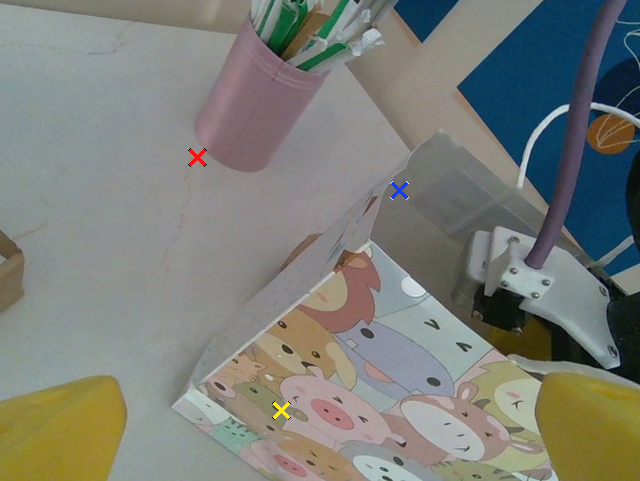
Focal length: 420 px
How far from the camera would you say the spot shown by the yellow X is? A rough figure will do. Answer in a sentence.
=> It's roughly 256 millimeters from the lens.
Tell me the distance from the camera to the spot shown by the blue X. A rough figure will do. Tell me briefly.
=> Approximately 260 millimeters.
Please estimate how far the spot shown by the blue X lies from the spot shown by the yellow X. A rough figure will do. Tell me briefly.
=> Somewhere around 155 millimeters.
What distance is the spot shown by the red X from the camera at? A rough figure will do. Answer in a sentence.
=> The spot shown by the red X sits about 486 millimeters away.
